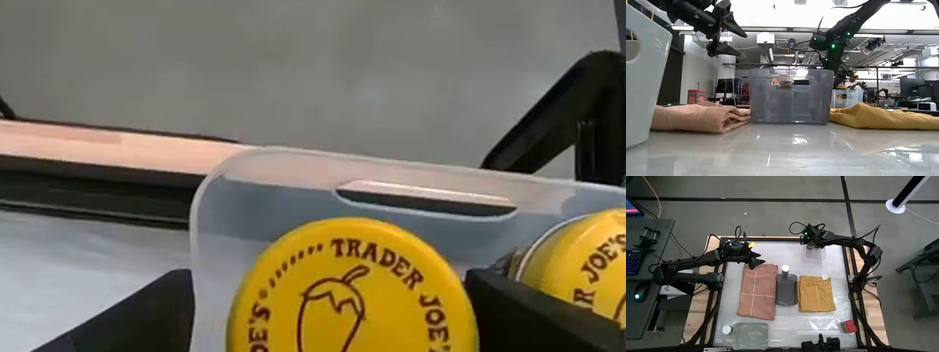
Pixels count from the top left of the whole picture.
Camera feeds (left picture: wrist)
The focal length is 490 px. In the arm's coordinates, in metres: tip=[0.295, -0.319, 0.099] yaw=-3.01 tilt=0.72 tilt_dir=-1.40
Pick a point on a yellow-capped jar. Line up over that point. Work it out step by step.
Yellow-capped jar: at (353, 343)
Where the gripper would land: (333, 289)
Error right in the image: about 0.002 m
Error up in the image: about -0.012 m
Image right, in the arm's axes = (cos(yaw), sin(yaw)) = (cos(-3.01), sin(-3.01)) = (-0.991, -0.131)
Image up, in the arm's axes = (-sin(yaw), cos(yaw)) = (0.131, -0.991)
Move = error right * image right + error up * image up = 0.002 * (-0.991, -0.131) + (-0.012) * (0.131, -0.991) = (-0.004, 0.012) m
Goal = tip + move = (0.295, -0.319) + (-0.004, 0.012) = (0.291, -0.307) m
Length of the move = sqrt((-0.004)^2 + 0.012^2) = 0.013 m
Lined up already (within 0.02 m)? 0.013 < 0.02, so yes
